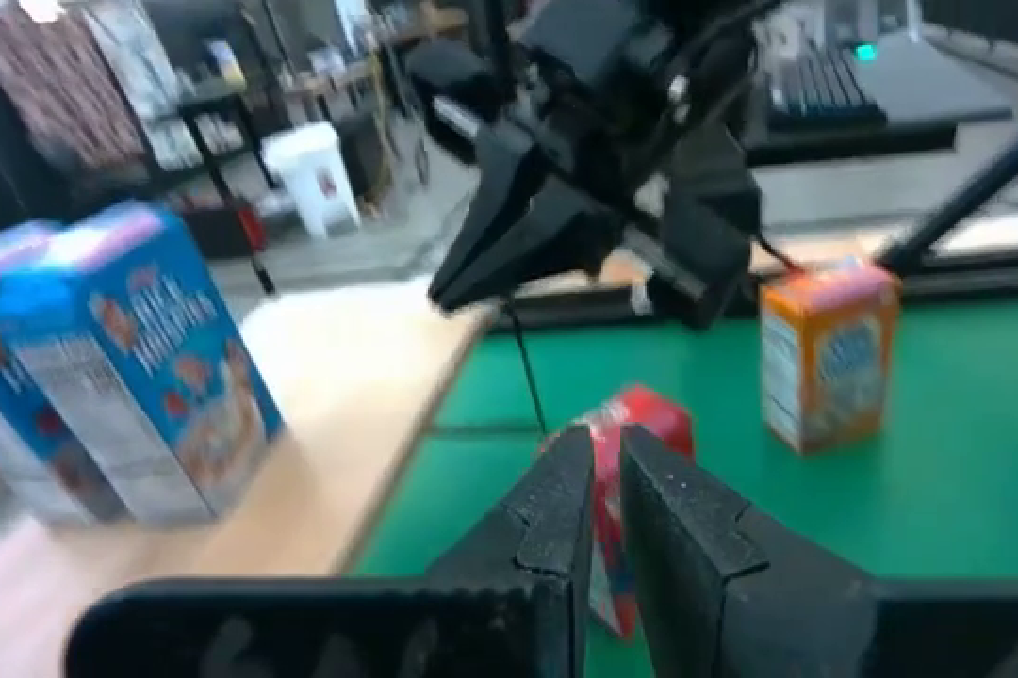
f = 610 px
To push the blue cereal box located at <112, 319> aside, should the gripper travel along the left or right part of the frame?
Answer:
Left
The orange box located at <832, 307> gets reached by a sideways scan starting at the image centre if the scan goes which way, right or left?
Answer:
Right
